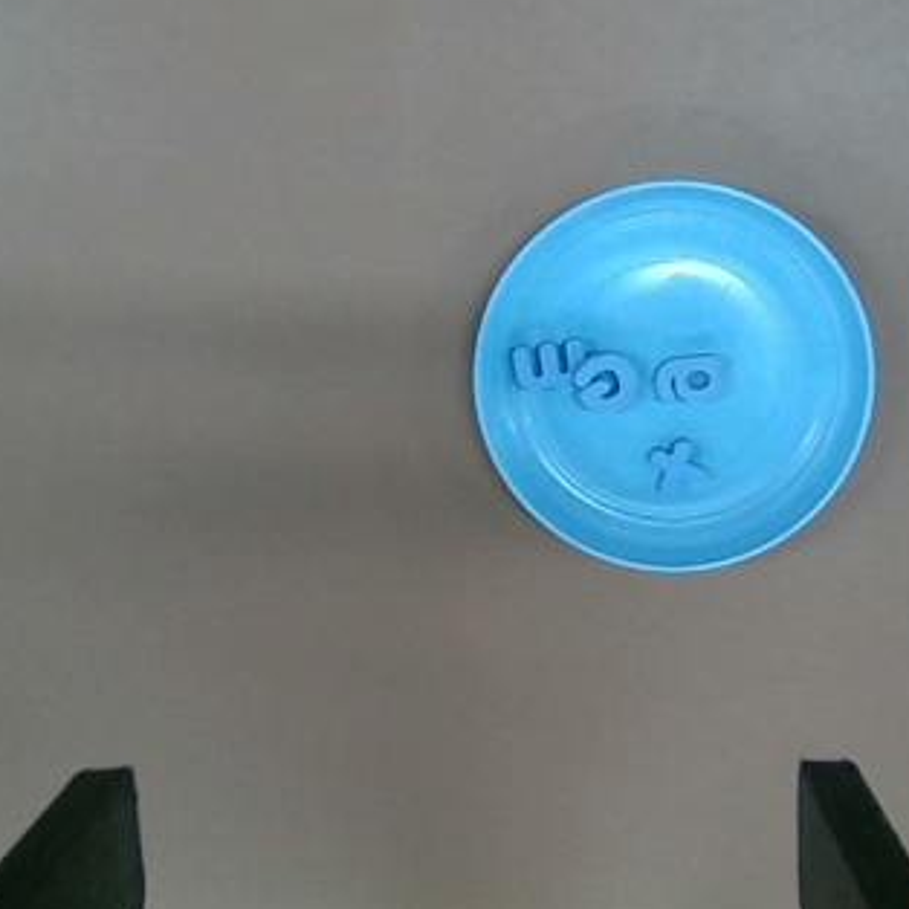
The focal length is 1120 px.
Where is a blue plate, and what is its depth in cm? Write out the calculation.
Position in the image: (673, 371)
Endpoints: (476, 377), (872, 377)
Size in pixels = 872 - 476 = 396 px
True size ≈ 19.7 cm
Distance from the camera = focal length · true size / size in pixels = 1120 · 19.7 / 396 = 55.7 cm
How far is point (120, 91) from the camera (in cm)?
58.4
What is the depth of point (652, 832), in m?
0.628
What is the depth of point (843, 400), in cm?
56.0
